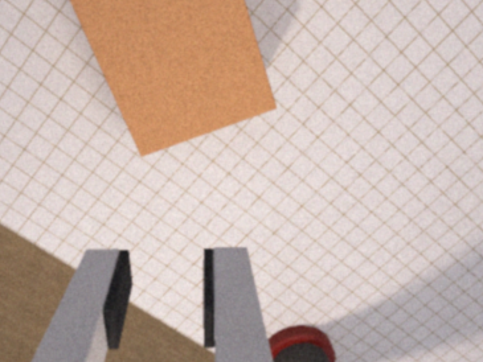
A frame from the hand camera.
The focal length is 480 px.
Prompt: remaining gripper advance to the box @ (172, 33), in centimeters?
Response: roughly 26.0 centimetres

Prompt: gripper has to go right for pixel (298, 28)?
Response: yes

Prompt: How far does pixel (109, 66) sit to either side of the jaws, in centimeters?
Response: left 6.1 centimetres

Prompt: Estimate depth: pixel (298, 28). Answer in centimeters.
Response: roughly 42.8 centimetres

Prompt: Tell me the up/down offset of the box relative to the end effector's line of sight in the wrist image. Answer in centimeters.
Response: up 1.3 centimetres

